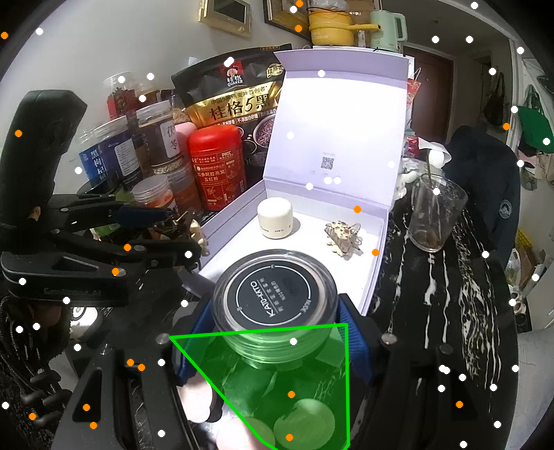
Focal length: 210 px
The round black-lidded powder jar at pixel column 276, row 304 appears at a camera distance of 10 cm.
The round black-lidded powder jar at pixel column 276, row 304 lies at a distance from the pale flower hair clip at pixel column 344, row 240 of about 20 cm.
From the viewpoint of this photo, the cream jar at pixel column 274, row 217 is 30 cm away.
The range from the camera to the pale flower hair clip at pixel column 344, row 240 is 28 cm.
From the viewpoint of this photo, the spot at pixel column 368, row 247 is 30 cm away.
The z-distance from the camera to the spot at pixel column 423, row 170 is 48 cm.
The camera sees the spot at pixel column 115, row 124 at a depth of 21 cm.
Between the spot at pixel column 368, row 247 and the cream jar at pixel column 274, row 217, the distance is 15 cm.
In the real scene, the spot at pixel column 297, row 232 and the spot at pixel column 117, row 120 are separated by 34 cm, point to point.
